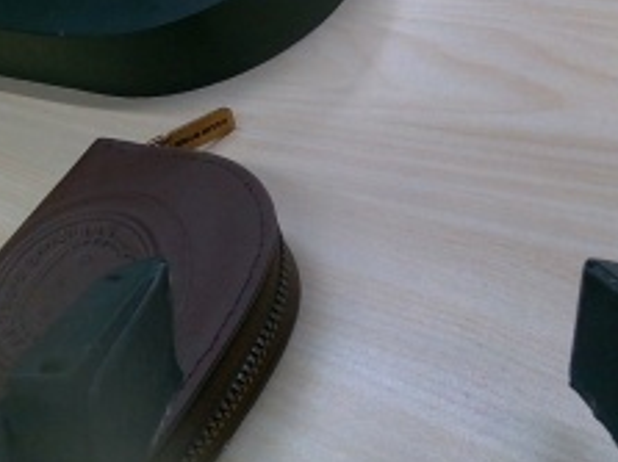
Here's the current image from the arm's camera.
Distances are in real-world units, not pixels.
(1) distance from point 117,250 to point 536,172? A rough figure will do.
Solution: 5 inches
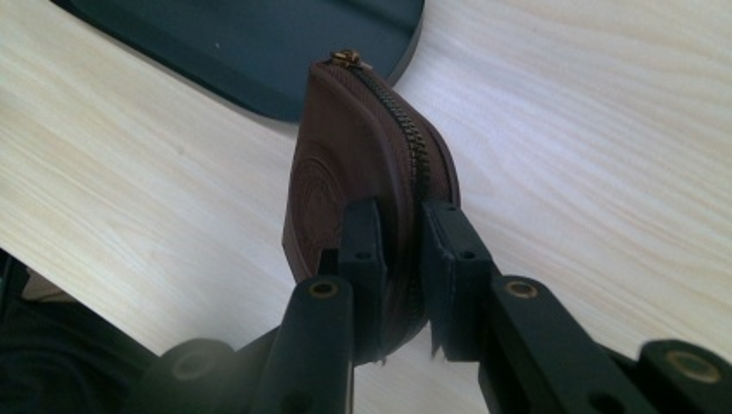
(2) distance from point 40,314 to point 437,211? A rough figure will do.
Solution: 17 inches
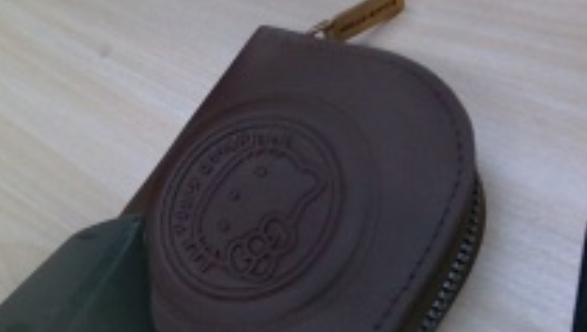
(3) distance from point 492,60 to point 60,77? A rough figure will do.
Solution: 6 inches
